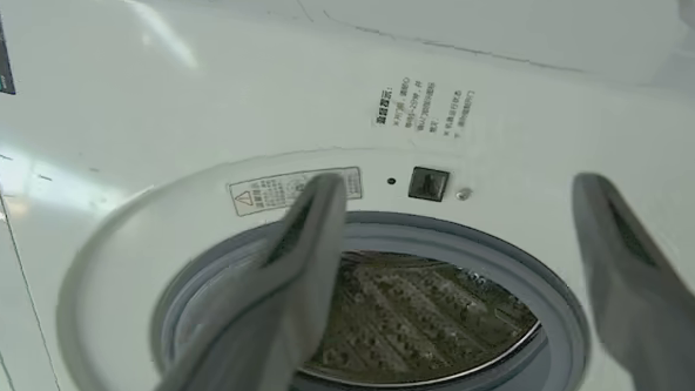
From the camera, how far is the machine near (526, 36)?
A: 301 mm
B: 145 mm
A
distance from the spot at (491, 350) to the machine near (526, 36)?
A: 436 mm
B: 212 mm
A
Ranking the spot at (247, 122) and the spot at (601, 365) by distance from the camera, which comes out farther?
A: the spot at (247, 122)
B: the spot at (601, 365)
B
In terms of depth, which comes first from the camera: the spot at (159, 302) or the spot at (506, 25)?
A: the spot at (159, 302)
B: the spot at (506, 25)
B
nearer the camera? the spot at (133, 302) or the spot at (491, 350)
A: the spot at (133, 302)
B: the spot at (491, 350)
A
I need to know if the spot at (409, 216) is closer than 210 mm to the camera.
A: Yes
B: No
B
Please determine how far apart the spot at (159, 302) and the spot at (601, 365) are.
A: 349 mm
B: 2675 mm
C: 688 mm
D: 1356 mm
A
